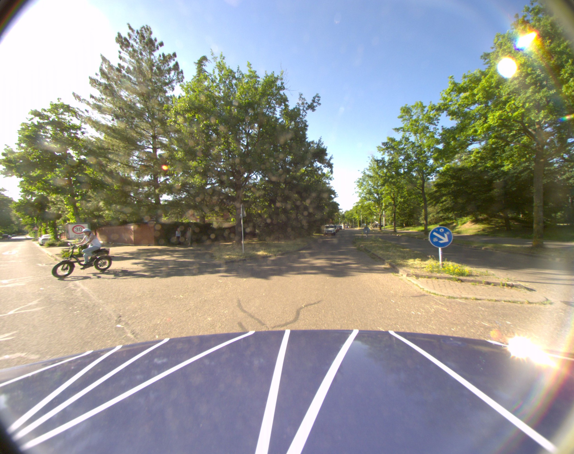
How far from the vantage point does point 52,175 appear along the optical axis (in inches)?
449

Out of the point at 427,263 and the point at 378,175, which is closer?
the point at 427,263

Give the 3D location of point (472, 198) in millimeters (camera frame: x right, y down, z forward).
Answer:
(18654, -3122, 20434)

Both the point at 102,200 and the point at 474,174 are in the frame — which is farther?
the point at 474,174

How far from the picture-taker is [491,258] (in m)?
8.92

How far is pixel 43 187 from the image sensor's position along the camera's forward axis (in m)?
12.4

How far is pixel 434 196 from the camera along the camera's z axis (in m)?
23.2

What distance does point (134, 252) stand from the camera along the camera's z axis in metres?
14.4

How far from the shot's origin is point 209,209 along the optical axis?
20318mm

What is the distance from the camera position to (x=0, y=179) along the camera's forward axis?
1033cm

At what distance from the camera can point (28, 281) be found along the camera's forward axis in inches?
282

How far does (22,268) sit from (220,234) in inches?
597

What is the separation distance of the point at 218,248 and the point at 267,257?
560 cm

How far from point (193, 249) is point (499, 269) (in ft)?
55.2

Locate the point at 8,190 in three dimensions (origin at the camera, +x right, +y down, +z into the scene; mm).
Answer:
(-105306, -14718, 75935)

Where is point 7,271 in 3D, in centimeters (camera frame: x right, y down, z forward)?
(-1287, 193, 926)

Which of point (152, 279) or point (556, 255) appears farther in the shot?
point (556, 255)

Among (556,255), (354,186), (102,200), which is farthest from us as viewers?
(354,186)

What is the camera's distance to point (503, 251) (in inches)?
409

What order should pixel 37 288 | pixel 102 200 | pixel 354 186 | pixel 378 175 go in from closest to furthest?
pixel 37 288 → pixel 102 200 → pixel 378 175 → pixel 354 186

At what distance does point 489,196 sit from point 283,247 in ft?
61.8

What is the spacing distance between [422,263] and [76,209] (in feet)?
61.8

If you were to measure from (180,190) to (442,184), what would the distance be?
26.3 m
